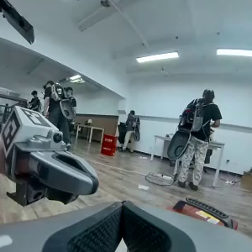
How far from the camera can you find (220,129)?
11.075 feet

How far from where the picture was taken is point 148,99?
4.59 meters

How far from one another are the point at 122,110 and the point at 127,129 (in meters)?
0.81

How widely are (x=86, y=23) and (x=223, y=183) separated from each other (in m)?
4.64

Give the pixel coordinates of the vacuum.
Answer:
[203,215]

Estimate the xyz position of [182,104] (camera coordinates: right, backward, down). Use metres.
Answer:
(1.849, -3.984, -0.724)

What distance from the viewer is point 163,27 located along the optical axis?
254.6 centimetres

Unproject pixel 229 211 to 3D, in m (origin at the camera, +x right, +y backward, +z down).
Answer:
(1.206, -1.026, 0.944)

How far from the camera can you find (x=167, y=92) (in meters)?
4.27

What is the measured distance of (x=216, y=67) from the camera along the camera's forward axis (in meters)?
3.33

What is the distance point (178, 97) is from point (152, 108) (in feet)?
3.16

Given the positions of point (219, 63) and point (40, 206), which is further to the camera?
point (219, 63)

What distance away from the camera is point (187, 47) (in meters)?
2.98

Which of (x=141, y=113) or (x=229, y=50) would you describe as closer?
(x=229, y=50)

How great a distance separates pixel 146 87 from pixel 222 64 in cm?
262.3

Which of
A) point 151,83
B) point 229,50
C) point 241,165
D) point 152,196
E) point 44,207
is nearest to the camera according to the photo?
point 44,207

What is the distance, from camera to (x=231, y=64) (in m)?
2.97

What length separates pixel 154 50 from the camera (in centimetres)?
338.2
